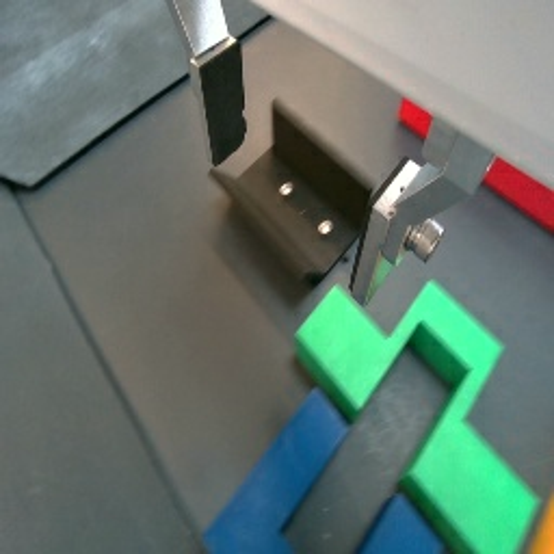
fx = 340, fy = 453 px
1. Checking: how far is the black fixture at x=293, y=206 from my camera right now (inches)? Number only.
12.8
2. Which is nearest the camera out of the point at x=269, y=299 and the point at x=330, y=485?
point at x=330, y=485
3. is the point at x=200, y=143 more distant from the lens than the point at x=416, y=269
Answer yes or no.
yes
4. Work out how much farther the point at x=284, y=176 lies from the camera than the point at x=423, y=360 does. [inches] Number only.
2.9
